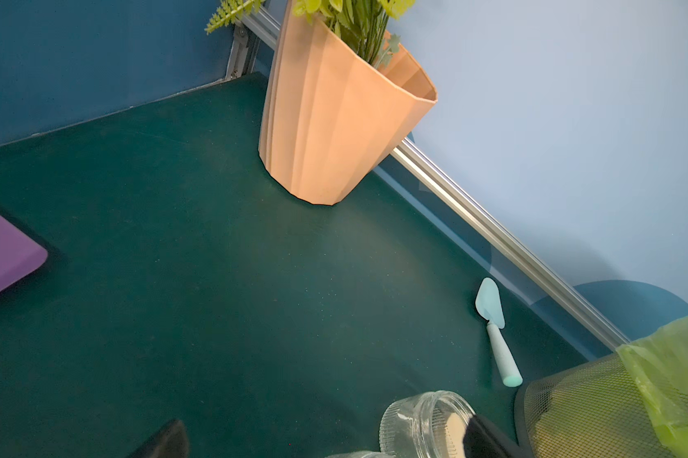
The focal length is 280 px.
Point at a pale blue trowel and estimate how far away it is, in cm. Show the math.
Position in the image: (487, 301)
Edges: (482, 281), (511, 386)
Apparent span = √((511 − 482)² + (386 − 281)²) = 109 px
Actual span ≈ 17.8 cm
Depth = focal length × actual span ÷ apparent span = 280 × 17.8 ÷ 109 = 45.7 cm
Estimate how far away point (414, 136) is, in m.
0.491
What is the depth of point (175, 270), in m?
0.252
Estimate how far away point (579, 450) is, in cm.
30.6
